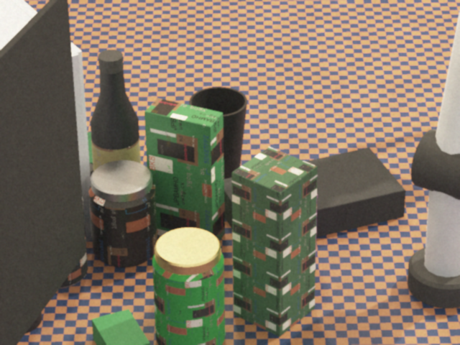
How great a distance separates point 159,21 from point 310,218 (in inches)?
30.36

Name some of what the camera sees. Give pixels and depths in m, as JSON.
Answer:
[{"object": "jar", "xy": [189, 288], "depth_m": 1.843}]

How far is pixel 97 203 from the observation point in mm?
2006

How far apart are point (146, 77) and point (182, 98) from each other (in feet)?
0.26

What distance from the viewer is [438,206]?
1.92 meters

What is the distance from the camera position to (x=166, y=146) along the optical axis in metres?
2.03

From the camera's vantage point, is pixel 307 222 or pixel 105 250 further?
pixel 105 250

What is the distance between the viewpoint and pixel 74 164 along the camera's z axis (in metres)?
1.86

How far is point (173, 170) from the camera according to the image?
6.699 feet

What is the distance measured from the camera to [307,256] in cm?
192.1

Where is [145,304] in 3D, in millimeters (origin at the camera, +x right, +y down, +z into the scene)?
(-100, 156, 1990)

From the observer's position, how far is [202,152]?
79.04 inches

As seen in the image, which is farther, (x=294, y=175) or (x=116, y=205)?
(x=116, y=205)

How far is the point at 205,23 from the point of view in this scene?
8.455ft

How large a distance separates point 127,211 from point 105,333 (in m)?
0.17

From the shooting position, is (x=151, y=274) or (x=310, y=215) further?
(x=151, y=274)

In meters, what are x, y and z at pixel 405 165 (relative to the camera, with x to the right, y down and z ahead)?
(0.233, -0.009, 2.235)

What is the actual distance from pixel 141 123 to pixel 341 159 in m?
0.32
